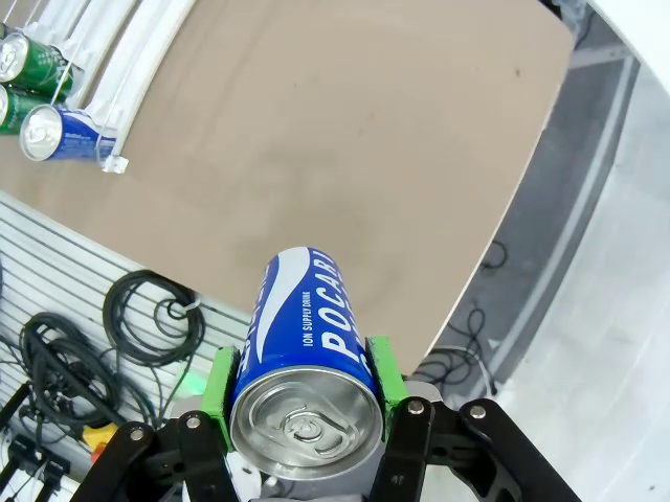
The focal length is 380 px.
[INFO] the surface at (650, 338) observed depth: 101.2 cm
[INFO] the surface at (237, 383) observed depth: 11.3 cm
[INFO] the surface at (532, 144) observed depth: 47.1 cm
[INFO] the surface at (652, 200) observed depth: 117.1 cm
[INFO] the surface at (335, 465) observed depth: 11.4 cm
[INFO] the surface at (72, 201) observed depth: 39.5 cm
